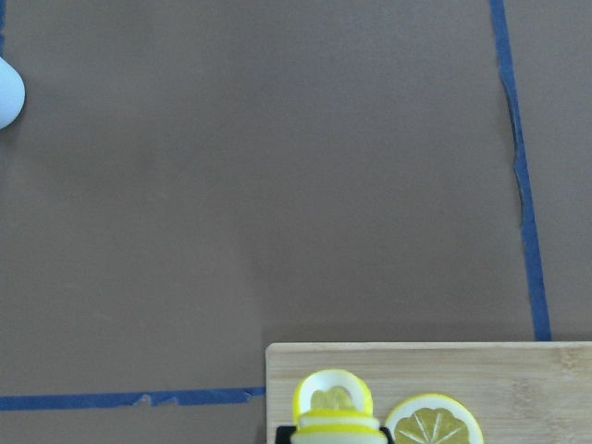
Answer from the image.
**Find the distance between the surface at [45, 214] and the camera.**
325 millimeters

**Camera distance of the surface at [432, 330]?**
284 millimeters

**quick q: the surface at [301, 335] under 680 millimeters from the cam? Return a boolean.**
true

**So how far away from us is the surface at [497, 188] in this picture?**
293 millimeters

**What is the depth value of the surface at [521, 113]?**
298 millimeters

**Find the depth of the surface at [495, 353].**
262 millimeters

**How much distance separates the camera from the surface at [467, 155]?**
298 millimeters

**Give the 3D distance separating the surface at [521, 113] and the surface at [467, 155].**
48 millimeters

